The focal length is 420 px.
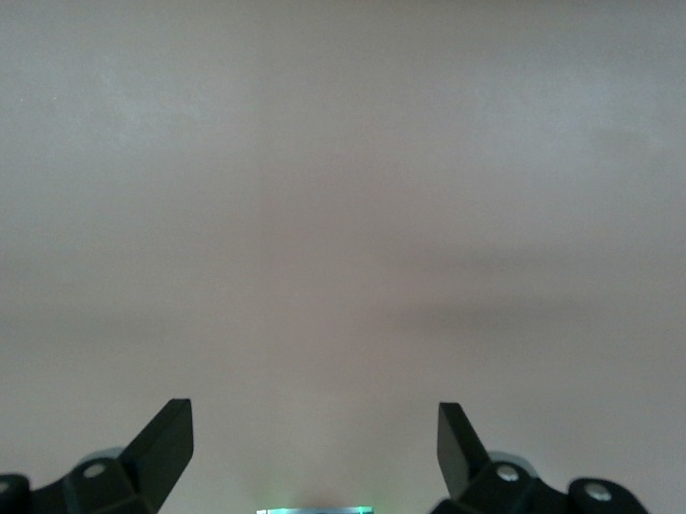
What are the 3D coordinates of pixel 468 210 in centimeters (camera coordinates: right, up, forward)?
(18.1, 6.7, 60.1)

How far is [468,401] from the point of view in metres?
0.669

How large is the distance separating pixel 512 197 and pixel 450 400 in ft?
1.087

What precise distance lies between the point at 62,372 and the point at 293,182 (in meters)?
0.449

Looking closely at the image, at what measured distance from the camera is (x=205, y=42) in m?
0.533

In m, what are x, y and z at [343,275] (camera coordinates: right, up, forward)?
(0.001, -0.027, 0.611)

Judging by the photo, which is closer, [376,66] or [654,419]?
[376,66]

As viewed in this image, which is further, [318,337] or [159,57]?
[318,337]

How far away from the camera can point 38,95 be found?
21.13 inches

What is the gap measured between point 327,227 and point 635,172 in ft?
1.505

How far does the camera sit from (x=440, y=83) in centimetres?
55.9

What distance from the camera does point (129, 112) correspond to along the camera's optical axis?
54.7cm

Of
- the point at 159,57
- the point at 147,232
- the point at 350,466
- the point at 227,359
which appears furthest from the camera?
the point at 350,466

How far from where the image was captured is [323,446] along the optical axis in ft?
2.208

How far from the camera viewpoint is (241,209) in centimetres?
58.3

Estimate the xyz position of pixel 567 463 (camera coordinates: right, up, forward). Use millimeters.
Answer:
(387, -357, 707)

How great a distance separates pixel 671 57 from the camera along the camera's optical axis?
1.865 ft

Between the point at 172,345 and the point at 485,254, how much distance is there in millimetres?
486

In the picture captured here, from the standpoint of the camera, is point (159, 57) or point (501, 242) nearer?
point (159, 57)

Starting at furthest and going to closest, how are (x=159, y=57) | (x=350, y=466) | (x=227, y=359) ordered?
(x=350, y=466) > (x=227, y=359) > (x=159, y=57)

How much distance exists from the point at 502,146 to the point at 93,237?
58.5cm

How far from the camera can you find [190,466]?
0.668 m

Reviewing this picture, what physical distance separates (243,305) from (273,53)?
348 millimetres
